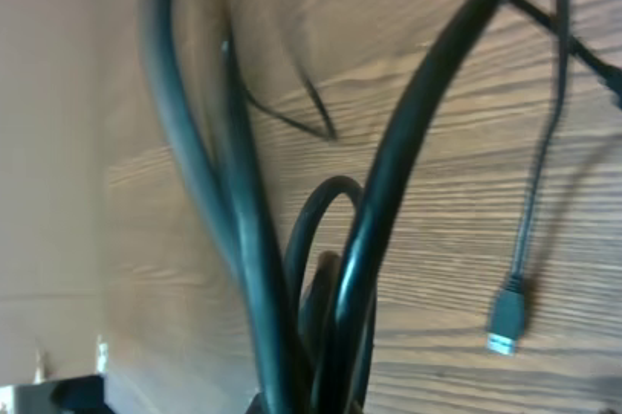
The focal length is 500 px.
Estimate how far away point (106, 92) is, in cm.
87.5
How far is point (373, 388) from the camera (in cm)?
33.9
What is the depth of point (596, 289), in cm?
22.4
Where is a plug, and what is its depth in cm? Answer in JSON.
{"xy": [506, 324], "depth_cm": 25.5}
